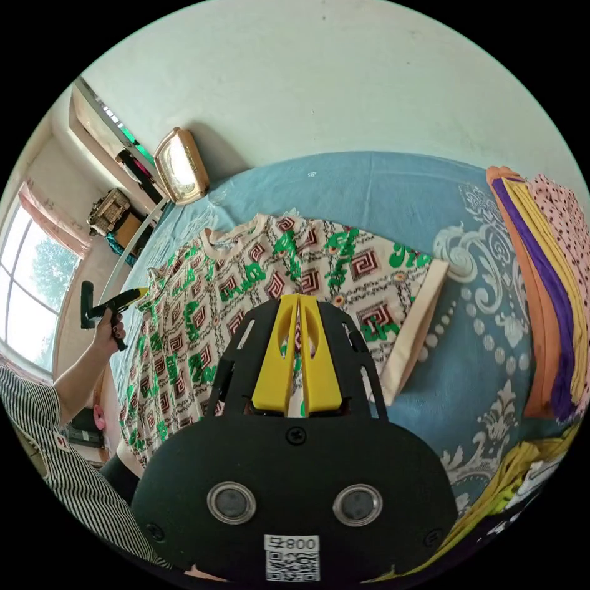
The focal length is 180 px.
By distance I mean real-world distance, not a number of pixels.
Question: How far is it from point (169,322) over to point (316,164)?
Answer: Approx. 614 millimeters.

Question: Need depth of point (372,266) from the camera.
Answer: Approx. 249 millimeters.

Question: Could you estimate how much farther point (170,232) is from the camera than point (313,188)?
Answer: Approx. 330 millimeters.

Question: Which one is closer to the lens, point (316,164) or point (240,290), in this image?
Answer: Point (240,290).

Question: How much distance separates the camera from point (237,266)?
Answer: Approx. 369 millimeters.

